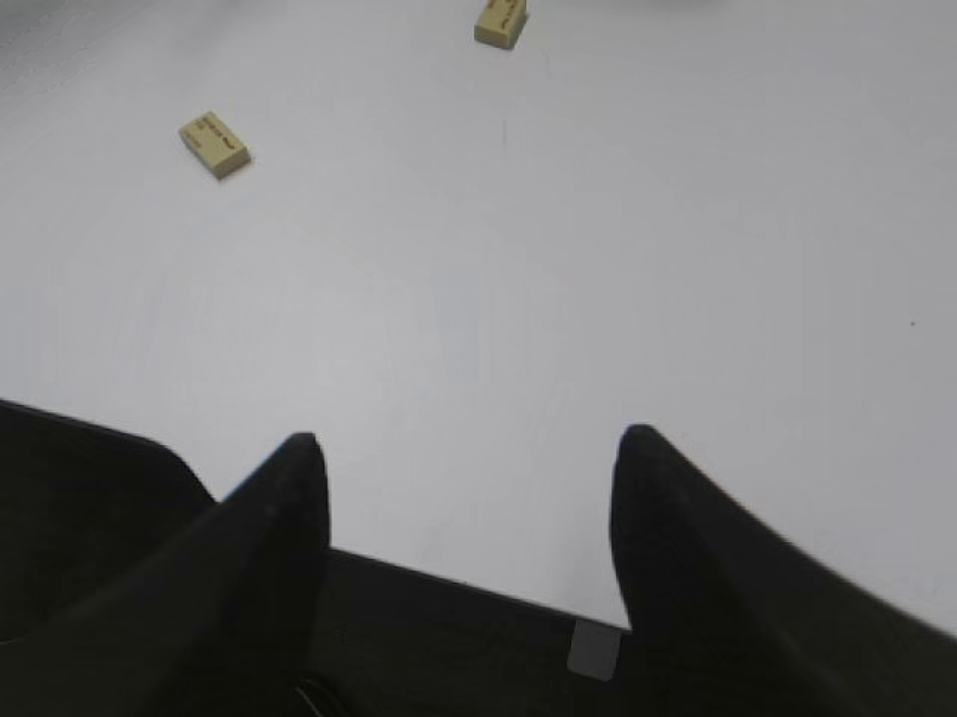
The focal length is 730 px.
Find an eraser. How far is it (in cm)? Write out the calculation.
Position in the image: (211, 141)
Edges: (193, 121), (236, 168)
Size in pixels = √((236 - 193)² + (168 - 121)²) = 64 px
Real size ≈ 3.3 cm
Depth = focal length × real size / size in pixels = 730 × 3.3 / 64 = 37.6 cm
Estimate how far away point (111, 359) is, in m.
0.338
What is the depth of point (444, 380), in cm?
33.9
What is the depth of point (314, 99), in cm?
40.6
